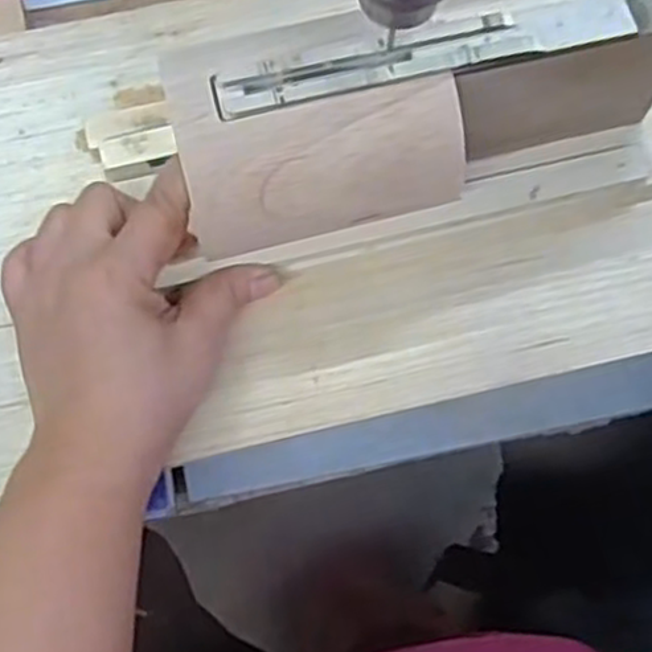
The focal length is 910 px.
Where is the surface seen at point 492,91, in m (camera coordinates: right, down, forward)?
(0.062, -0.087, 0.336)

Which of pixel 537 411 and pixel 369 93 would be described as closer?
pixel 369 93

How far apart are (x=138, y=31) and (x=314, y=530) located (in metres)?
0.678

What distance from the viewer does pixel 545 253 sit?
38.3 cm

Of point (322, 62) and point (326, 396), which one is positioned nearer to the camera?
point (322, 62)

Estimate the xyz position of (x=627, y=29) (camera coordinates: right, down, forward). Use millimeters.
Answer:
(106, -105, 318)

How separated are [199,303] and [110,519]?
86 millimetres

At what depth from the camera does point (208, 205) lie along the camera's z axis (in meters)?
0.311

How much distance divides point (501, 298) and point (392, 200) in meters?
0.078

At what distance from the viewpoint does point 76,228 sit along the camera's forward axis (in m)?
0.341

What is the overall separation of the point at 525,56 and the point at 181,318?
0.508 ft

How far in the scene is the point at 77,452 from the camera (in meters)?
0.308

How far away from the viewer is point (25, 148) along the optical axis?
0.393 metres

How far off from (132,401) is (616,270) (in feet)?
0.679

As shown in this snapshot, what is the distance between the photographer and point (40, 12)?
0.447m

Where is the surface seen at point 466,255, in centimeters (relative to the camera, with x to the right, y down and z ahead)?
(5.8, -2.9, 37.8)

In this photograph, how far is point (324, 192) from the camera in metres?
0.319

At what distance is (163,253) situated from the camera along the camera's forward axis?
0.326 meters

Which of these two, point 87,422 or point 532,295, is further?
point 532,295

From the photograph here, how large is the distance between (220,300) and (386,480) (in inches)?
26.03

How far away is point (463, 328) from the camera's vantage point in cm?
37.5
